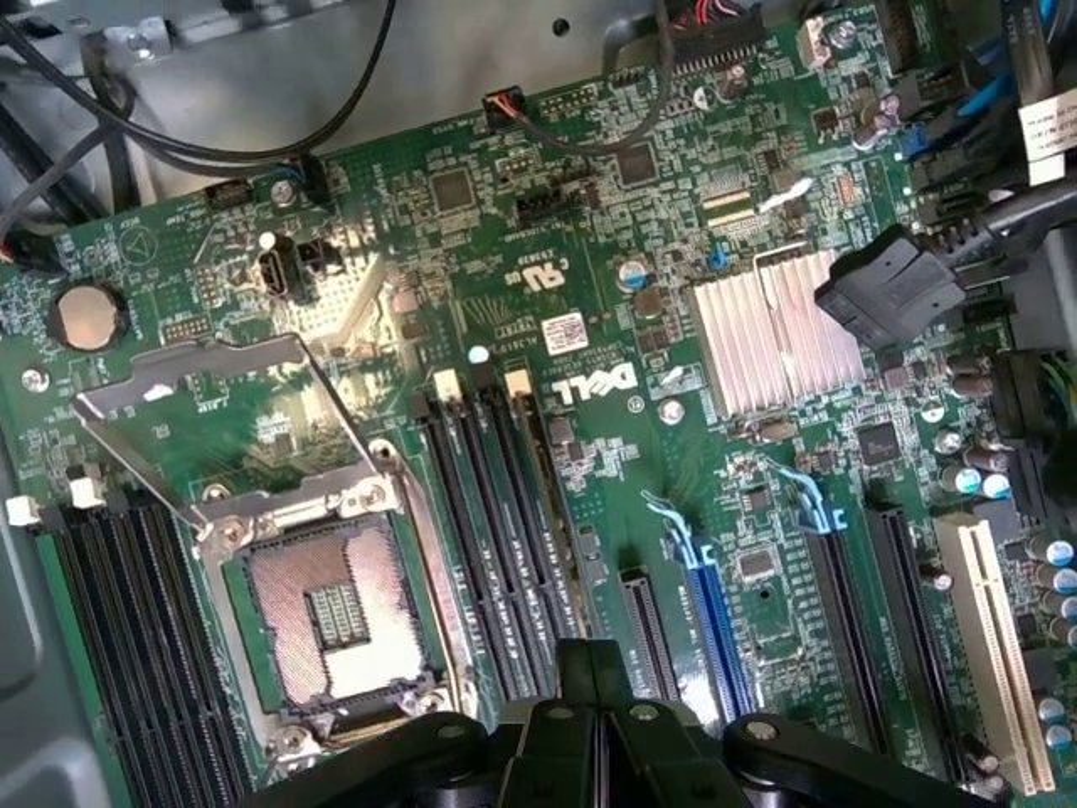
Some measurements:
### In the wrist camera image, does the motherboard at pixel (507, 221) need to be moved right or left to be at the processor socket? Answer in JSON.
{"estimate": "left"}

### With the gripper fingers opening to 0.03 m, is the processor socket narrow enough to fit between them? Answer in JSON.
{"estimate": false}

